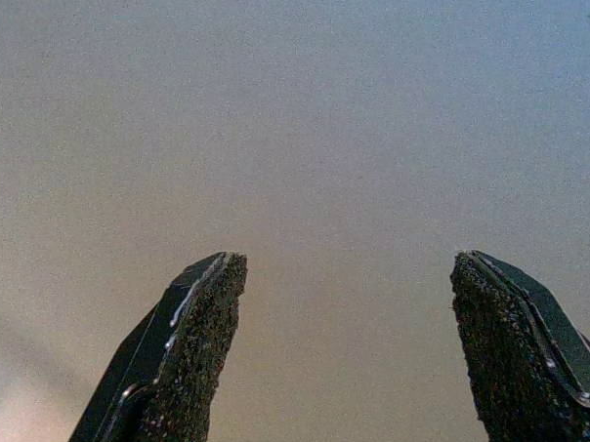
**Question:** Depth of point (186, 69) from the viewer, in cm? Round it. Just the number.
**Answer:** 24

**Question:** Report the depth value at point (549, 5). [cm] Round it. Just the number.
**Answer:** 19

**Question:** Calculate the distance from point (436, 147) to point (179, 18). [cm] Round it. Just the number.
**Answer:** 17

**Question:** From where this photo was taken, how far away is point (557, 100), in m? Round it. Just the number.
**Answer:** 0.21

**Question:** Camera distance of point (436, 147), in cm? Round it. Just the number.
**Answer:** 24

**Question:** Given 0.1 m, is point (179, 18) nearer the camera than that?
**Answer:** no

